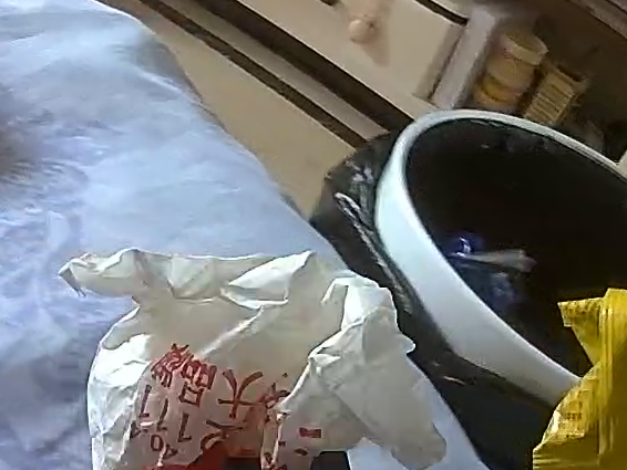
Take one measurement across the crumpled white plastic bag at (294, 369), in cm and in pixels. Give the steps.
Physical size: about 5.7 cm
Edges: (87, 402), (408, 352)
Size in the image = sqrt((408 - 87)^2 + (402 - 352)^2) = 325 px
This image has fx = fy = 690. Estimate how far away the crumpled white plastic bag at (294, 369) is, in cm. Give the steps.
Distance from the camera = focal length * physical size / size in the image = 690 * 5.7 / 325 = 12.1 cm
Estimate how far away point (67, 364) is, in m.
0.187
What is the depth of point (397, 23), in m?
1.151
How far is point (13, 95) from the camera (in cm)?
26.1
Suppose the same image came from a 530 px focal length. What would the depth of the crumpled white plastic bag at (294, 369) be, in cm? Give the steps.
Distance from the camera = focal length * physical size / size in the image = 530 * 5.7 / 325 = 9.3 cm
